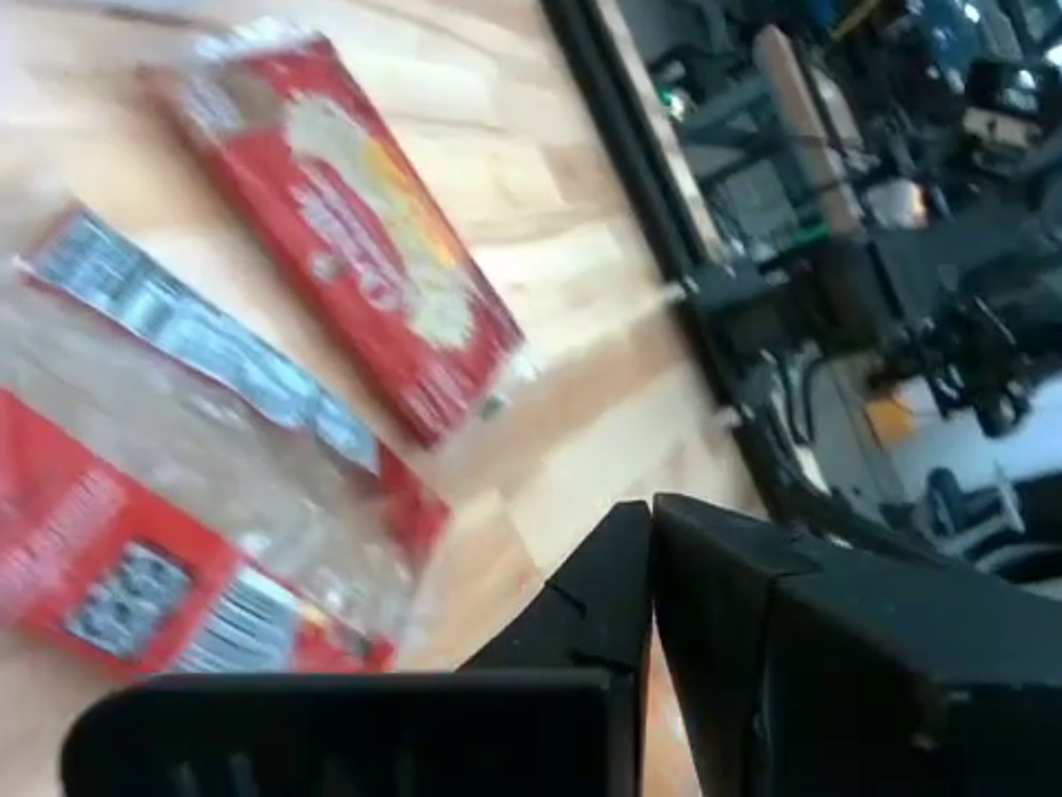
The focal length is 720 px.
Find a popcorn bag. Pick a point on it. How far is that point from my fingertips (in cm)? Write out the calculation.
Where the fingertips would meet: pixel (647, 530), depth ≈ 11.0 cm
Popcorn bag: pixel (136, 490), depth ≈ 19.5 cm
Forward = object depth - fingertip depth = 19.5 - 11.0 = 8.5 cm
Right of the fingertips ≈ -13.2 cm
Down from the fingertips ≈ 0.4 cm
Total distance = √(forward² + right² + down²) = √(8.5² + (-13.2)² + 0.4²) = 15.7 cm
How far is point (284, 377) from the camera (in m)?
0.25
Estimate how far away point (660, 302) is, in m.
0.60
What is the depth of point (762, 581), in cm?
6.3
